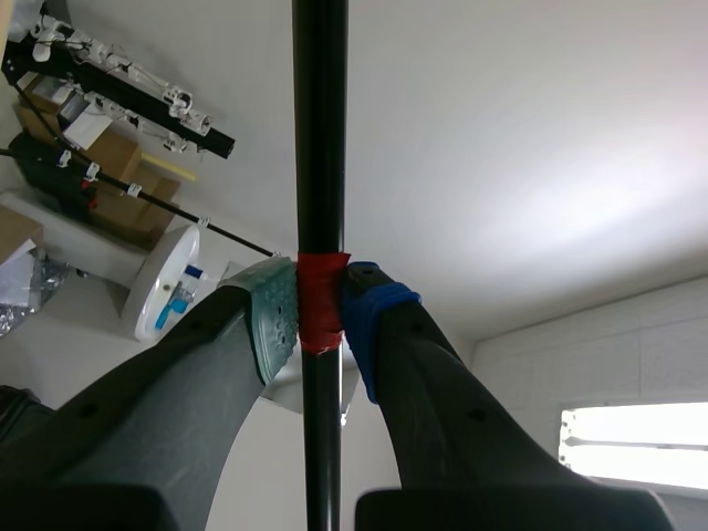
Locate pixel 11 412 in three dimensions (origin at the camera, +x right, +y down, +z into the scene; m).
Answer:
(-1.333, 0.569, 1.628)

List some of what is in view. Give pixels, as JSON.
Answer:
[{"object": "rod", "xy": [319, 133]}]

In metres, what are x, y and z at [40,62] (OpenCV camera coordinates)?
(-1.126, -0.705, 1.499)

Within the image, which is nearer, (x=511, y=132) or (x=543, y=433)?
(x=511, y=132)

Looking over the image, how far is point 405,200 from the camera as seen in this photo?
71.78 inches

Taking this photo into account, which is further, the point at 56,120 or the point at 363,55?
the point at 56,120

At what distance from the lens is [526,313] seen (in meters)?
2.363

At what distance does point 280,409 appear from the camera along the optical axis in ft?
7.451

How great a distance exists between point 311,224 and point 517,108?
4.455 ft

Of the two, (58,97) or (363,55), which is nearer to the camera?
(363,55)

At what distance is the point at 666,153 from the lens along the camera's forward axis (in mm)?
1290

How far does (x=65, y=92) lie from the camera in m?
1.635

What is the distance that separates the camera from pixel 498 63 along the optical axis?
1.198m

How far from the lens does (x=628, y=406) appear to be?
169.2cm

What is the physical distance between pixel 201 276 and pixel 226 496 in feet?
3.610

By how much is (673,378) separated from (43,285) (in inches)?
99.83

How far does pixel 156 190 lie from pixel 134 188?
2.051 feet

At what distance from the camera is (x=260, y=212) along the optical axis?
7.240 feet
